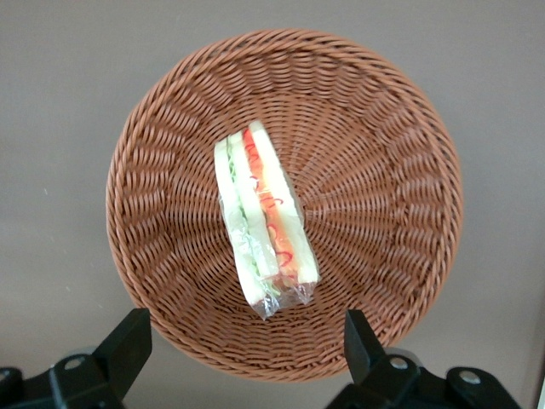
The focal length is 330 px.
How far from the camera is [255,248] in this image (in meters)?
0.213

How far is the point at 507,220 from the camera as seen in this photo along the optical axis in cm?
32.7

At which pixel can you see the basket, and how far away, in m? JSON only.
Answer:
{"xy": [383, 127], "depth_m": 0.291}

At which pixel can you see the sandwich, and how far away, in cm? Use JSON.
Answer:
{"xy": [263, 226], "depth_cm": 22.1}

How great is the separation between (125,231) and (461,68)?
0.337 meters

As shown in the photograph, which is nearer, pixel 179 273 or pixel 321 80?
pixel 321 80

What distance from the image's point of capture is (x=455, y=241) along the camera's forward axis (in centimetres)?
27.1

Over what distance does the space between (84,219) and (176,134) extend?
13.0cm

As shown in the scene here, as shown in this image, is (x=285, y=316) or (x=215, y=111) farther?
(x=285, y=316)

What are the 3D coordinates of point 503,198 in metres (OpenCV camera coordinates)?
(0.226, -0.010, 0.324)

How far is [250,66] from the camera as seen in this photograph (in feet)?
0.878

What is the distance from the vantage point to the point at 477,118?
31.4 cm

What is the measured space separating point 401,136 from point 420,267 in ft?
0.376

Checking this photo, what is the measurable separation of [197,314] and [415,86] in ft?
0.880

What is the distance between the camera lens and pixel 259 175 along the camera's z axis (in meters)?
0.244

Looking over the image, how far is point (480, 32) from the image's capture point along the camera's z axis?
0.304 metres

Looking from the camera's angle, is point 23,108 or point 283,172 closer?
point 283,172

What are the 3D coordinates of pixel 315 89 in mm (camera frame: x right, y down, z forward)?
(36, -106, 293)

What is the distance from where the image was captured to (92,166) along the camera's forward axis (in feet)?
1.041
